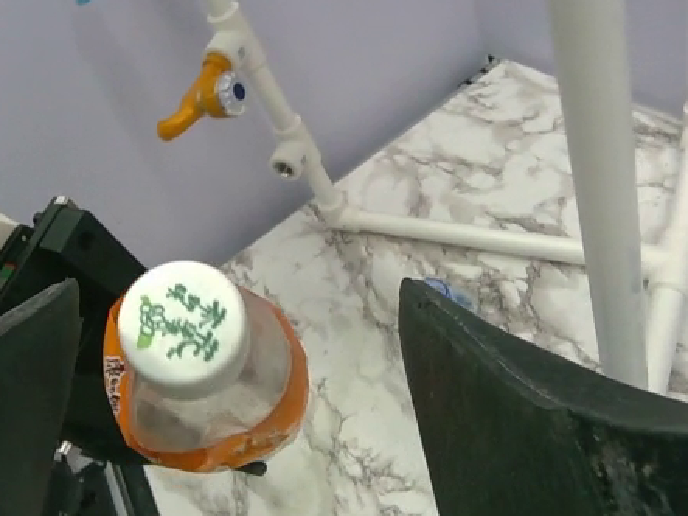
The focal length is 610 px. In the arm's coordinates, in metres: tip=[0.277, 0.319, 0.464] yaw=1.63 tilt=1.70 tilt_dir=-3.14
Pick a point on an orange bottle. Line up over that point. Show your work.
Orange bottle: pixel (205, 367)
Going straight down, the gripper lands at: (237, 295)
Offset right in the image ≈ -0.006 m
Offset up in the image ≈ -0.021 m
Image right, in the arm's axes = (cos(yaw), sin(yaw)) = (cos(1.63), sin(1.63)) = (-0.059, 0.998)
Image up, in the arm's axes = (-sin(yaw), cos(yaw)) = (-0.998, -0.059)
Move = offset right * image right + offset up * image up = -0.006 * (-0.059, 0.998) + (-0.021) * (-0.998, -0.059) = (0.021, -0.005) m
New position = tip + move = (0.277, 0.319) + (0.021, -0.005) = (0.298, 0.314) m
Distance to move = sqrt(0.021^2 + (-0.005)^2) = 0.022 m
Lined up to begin with (within 0.02 m)? 0.022 >= 0.02, so no
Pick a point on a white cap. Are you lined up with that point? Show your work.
White cap: pixel (182, 316)
Going straight down, the gripper lands at: (237, 295)
Offset right in the image ≈ -0.010 m
Offset up in the image ≈ -0.010 m
Image right, in the arm's axes = (cos(yaw), sin(yaw)) = (cos(1.63), sin(1.63)) = (-0.059, 0.998)
Image up, in the arm's axes = (-sin(yaw), cos(yaw)) = (-0.998, -0.059)
Move = offset right * image right + offset up * image up = -0.010 * (-0.059, 0.998) + (-0.010) * (-0.998, -0.059) = (0.011, -0.009) m
New position = tip + move = (0.277, 0.319) + (0.011, -0.009) = (0.288, 0.310) m
Distance to move = sqrt(0.011^2 + (-0.009)^2) = 0.014 m
Lined up (within 0.02 m)? 0.014 < 0.02, so yes
